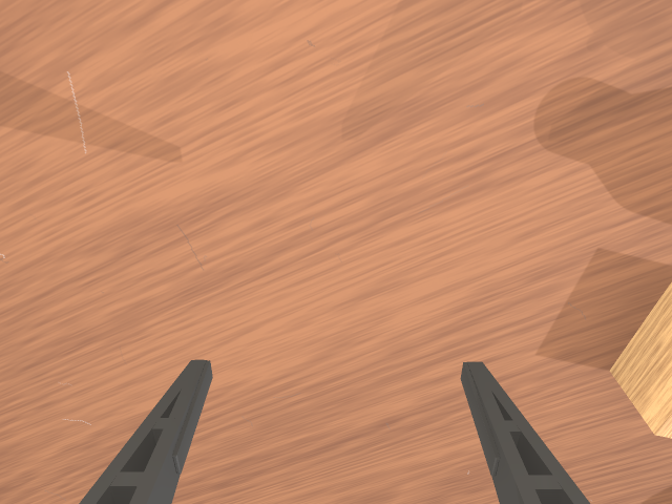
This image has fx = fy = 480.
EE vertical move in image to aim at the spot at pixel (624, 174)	up
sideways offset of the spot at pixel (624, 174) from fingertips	right: 0.129 m
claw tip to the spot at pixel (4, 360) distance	0.231 m
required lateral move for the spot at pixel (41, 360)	left
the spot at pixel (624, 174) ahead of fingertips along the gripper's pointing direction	0.101 m
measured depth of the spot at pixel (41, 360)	0.272 m
